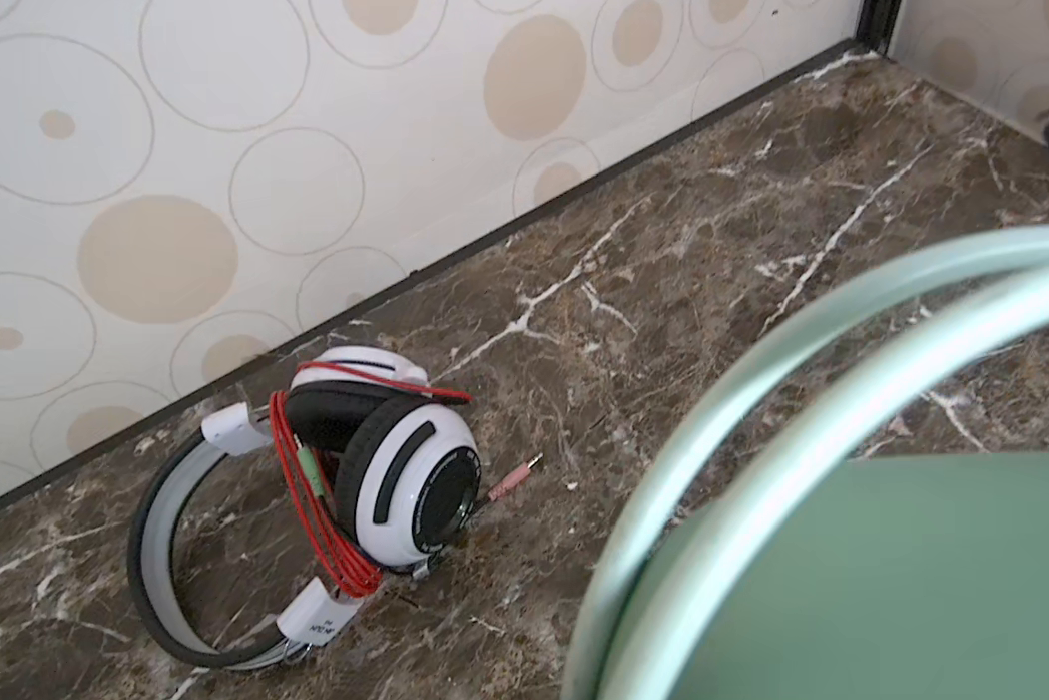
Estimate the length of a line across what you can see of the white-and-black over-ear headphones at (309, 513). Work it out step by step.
Real size ≈ 15.9 cm
Endpoints: (225, 409), (373, 593)
Apparent size = √((373 - 225)² + (593 - 409)²) = 236 px
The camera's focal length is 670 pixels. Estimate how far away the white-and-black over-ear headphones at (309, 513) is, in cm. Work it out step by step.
Distance = focal length × real size / apparent size = 670 × 15.9 / 236 = 45.1 cm
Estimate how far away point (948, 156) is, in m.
0.629
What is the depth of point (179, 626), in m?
0.430
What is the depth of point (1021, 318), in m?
0.067
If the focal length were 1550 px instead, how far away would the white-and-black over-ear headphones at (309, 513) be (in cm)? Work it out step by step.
Distance = focal length × real size / apparent size = 1550 × 15.9 / 236 = 104.4 cm
